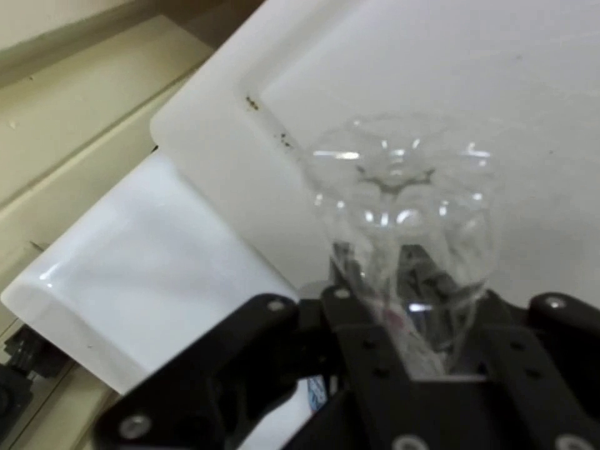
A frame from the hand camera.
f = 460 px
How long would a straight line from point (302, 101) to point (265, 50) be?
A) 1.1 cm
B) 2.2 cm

B

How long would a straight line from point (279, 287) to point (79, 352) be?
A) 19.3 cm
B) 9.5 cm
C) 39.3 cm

B

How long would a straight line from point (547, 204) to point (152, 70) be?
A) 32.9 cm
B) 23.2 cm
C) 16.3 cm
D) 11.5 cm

A

